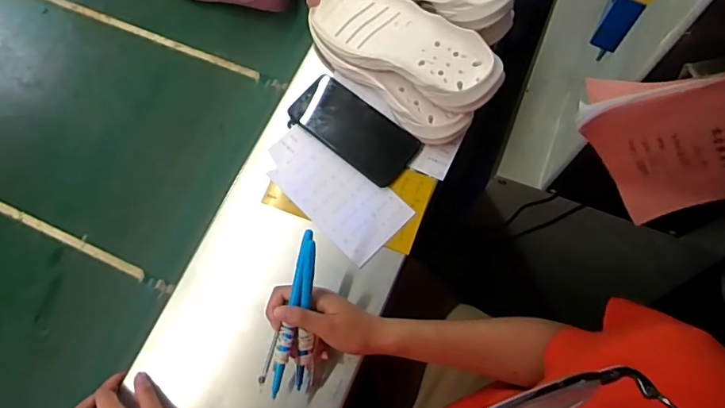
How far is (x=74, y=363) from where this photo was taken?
572mm

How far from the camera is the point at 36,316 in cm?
59.1

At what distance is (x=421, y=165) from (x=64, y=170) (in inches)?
18.91

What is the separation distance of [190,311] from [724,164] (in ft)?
1.816

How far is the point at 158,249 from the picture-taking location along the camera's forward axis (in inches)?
23.72

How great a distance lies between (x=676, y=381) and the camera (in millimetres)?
288

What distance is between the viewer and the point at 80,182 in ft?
2.107

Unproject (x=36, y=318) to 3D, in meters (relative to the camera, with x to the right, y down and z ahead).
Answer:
(-0.402, 0.141, 0.590)

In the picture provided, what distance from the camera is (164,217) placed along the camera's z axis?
0.612m

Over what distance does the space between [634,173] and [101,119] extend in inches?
26.05

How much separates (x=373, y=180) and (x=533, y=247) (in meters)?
0.384

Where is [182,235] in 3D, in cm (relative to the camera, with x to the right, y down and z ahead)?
(-22.6, 3.9, 59.9)

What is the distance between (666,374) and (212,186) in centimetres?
51.0

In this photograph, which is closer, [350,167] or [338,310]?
[338,310]

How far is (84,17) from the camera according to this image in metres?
0.728

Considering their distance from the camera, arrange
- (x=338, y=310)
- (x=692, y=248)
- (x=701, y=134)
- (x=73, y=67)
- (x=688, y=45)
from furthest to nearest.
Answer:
(x=73, y=67) → (x=692, y=248) → (x=338, y=310) → (x=701, y=134) → (x=688, y=45)

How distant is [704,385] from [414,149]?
1.272ft

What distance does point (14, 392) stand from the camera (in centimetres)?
56.5

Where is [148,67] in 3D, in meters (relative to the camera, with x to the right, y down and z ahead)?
(-0.310, -0.198, 0.694)

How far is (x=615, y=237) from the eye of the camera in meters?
0.690

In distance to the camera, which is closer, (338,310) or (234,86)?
(338,310)

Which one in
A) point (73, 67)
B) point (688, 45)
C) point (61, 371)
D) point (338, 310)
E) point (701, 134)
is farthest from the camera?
point (73, 67)

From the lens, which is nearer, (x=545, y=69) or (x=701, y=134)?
(x=701, y=134)
